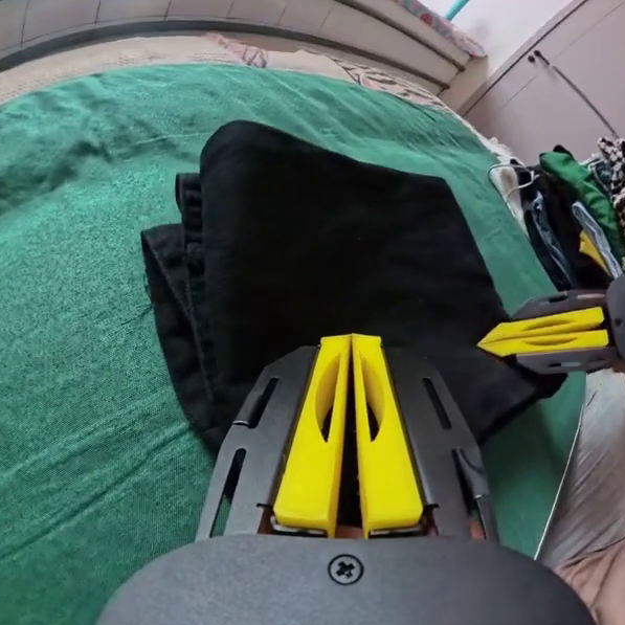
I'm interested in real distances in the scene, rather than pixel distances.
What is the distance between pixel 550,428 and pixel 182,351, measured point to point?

Approx. 62.5 cm.

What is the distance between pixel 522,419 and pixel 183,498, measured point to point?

Approx. 51.3 cm.

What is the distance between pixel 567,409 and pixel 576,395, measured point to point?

Approx. 8.3 cm.

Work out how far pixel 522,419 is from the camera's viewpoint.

Approx. 40.2 cm.

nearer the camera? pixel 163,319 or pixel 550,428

Pixel 163,319.

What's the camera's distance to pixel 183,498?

Approx. 19.3 cm.

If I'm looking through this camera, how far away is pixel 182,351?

Approx. 23.8 cm.

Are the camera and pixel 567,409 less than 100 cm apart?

Yes.

